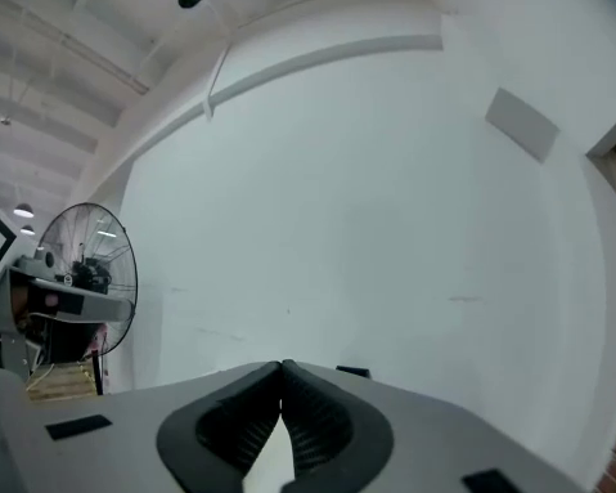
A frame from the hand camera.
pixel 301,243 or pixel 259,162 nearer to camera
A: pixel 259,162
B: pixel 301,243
B

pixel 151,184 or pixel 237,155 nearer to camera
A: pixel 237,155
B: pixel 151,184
A

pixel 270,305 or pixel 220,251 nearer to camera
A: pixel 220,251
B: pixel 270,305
B

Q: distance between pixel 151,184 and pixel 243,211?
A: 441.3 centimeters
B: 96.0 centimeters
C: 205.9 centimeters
B

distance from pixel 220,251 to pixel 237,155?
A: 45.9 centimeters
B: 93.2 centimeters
A

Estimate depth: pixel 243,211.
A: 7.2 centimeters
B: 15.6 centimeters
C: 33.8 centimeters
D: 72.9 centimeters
D

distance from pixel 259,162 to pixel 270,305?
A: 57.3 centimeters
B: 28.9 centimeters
A

